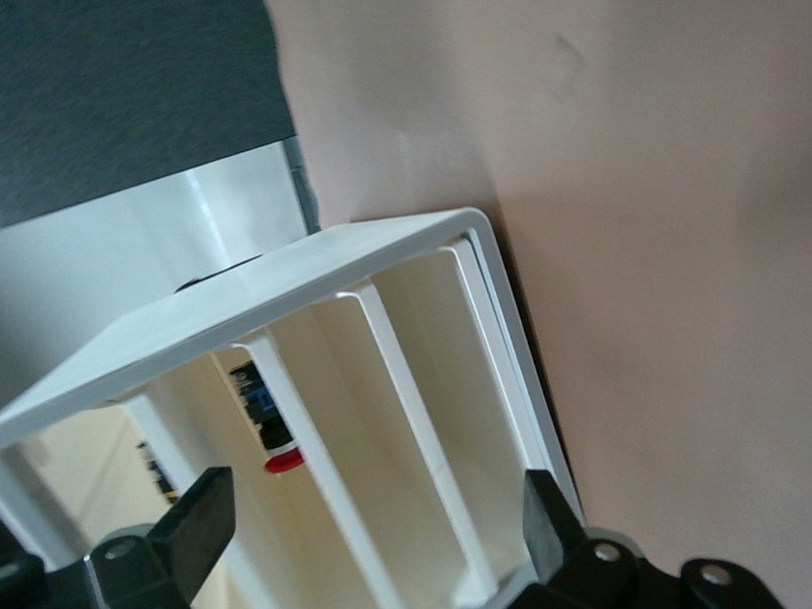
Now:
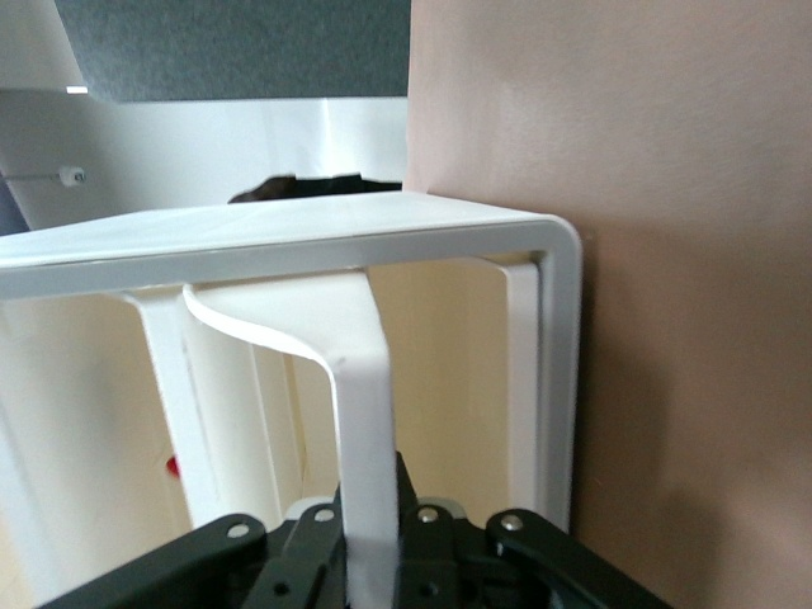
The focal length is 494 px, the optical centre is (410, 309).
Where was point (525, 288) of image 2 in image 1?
[467, 255]
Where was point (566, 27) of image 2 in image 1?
[432, 93]
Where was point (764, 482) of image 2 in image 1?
[619, 300]
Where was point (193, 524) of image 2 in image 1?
[314, 484]
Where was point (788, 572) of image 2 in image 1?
[642, 336]
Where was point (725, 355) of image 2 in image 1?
[582, 248]
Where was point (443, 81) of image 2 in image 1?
[337, 135]
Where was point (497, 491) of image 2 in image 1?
[493, 399]
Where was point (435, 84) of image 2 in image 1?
[330, 138]
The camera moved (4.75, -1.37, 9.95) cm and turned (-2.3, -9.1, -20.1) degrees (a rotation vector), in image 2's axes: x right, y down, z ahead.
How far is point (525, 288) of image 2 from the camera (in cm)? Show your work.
In image 1: (467, 255)
Lens distortion: small
Corrected for the turn = (467, 255) rotated by (2.3, 9.1, 20.1) degrees = (567, 271)
Parallax in x = 567 - 525 = 42 px
Pixels from centre = 567 - 410 = 157 px
Depth = (focal length * move right - pixels from centre * move ahead) / parallax = (494 * 4.75 - 157 * 9.95) / 42 = (2346.5 - 1562.15) / 42 = 784.35 / 42 = 18.7 cm
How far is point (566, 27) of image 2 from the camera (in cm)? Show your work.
In image 1: (432, 93)
Lens distortion: small
Corrected for the turn = (432, 93) rotated by (2.3, 9.1, 20.1) degrees = (592, 98)
Parallax in y = 98 - 27 = 71 px
Pixels from centre = 98 - 309 = -211 px
Depth = (focal length * move down - pixels from centre * move ahead) / parallax = (494 * (-1.37) - (-211) * 9.95) / 71 = (-676.78 - (-2099.45)) / 71 = 1422.67 / 71 = 20.0 cm
